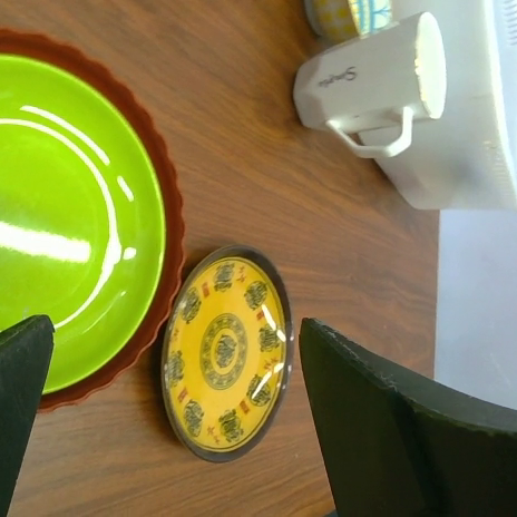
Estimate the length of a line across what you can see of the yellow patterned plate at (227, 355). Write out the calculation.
Actual size ≈ 14.7 cm
Edge pixels: (215, 460), (239, 246)
Size in pixels = √((239 - 215)² + (460 - 246)²) = 215 px
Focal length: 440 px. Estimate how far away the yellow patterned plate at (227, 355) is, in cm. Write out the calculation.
Distance from the camera = focal length · actual size / size in pixels = 440 · 14.7 / 215 = 30.1 cm
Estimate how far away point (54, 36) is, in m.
0.222
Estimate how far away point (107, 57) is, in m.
0.248
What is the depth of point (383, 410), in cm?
8.3
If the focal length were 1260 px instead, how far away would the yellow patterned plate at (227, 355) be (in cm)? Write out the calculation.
Distance from the camera = focal length · actual size / size in pixels = 1260 · 14.7 / 215 = 86.1 cm
